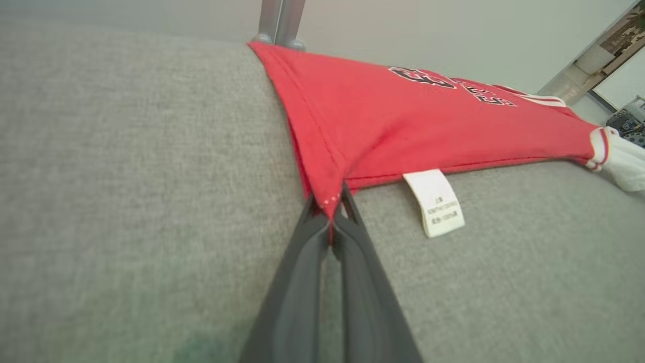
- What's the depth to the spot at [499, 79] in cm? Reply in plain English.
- The camera is separated from the spot at [499, 79] by 73.0 cm.
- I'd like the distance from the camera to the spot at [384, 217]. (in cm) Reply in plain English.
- As far as I can tell, the spot at [384, 217] is 11.5 cm from the camera.
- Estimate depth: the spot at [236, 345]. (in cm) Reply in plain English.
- The distance between the lens and the spot at [236, 345] is 6.7 cm.
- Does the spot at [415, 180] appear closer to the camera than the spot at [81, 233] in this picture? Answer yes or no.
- no
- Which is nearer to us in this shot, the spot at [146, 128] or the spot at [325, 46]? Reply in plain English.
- The spot at [146, 128] and the spot at [325, 46] differ in depth, and the closer of them is the spot at [146, 128].
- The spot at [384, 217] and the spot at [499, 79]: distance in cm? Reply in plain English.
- The Euclidean distance from the spot at [384, 217] to the spot at [499, 79] measures 85.3 cm.
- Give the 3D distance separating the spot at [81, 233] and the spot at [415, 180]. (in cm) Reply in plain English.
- The direct distance between the spot at [81, 233] and the spot at [415, 180] works out to 13.8 cm.
